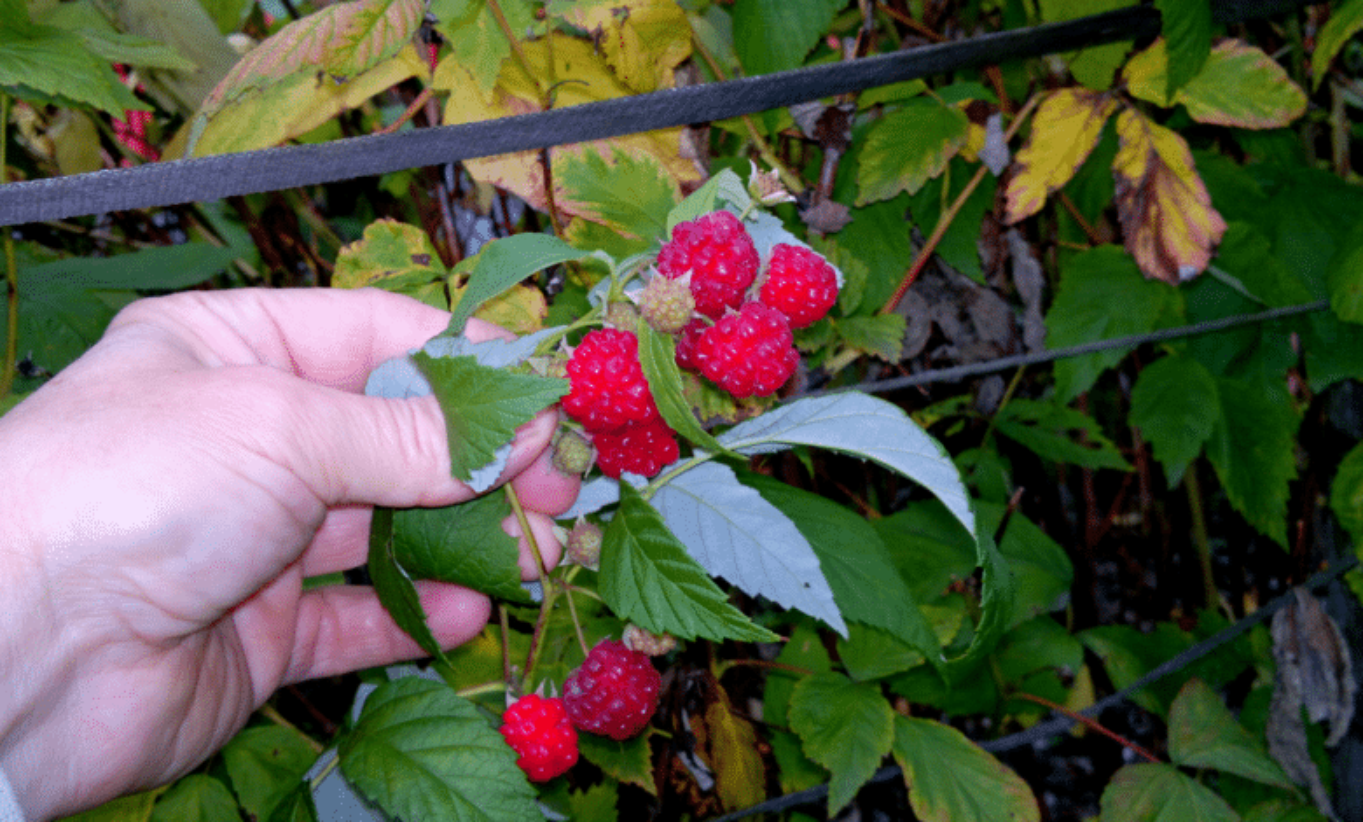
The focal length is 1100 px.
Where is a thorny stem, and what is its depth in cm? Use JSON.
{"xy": [953, 214], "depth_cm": 32.5}
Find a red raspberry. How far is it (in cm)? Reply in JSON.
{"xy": [712, 259], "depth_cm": 20.2}
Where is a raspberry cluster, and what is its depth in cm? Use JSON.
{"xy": [706, 334], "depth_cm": 21.0}
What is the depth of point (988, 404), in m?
0.38
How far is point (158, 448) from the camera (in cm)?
21.8
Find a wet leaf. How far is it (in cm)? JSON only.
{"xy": [1222, 86], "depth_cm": 31.1}
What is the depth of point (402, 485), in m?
0.23
